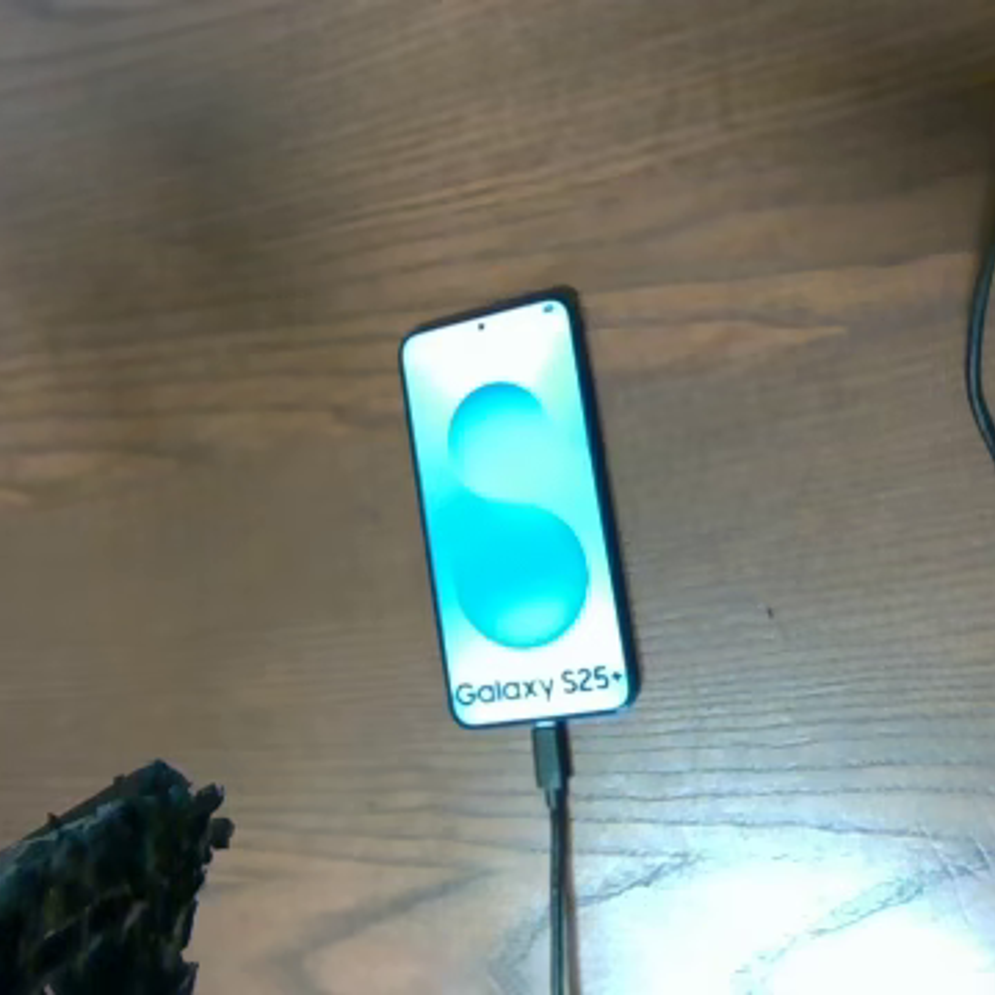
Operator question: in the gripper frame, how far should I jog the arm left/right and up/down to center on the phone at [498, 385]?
Left 4.5 centimetres / down 3.4 centimetres.

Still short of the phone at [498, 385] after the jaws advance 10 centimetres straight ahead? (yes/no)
Yes.

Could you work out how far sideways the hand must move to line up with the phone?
Left 4.5 centimetres.

